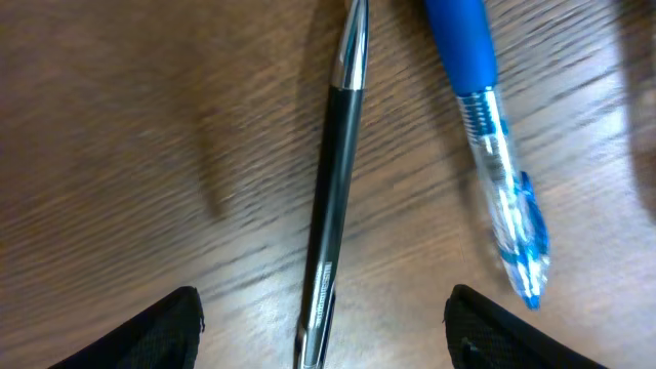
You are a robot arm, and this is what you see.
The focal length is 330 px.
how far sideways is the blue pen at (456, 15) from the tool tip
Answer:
right 2.9 cm
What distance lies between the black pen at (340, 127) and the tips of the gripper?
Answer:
5.0 cm
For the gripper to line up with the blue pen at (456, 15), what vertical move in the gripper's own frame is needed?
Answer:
up 7.4 cm
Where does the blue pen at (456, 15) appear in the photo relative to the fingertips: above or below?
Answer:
above
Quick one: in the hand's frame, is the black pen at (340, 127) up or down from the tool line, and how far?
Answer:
up 4.7 cm
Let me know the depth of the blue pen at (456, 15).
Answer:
7.4 cm
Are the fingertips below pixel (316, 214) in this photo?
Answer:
yes
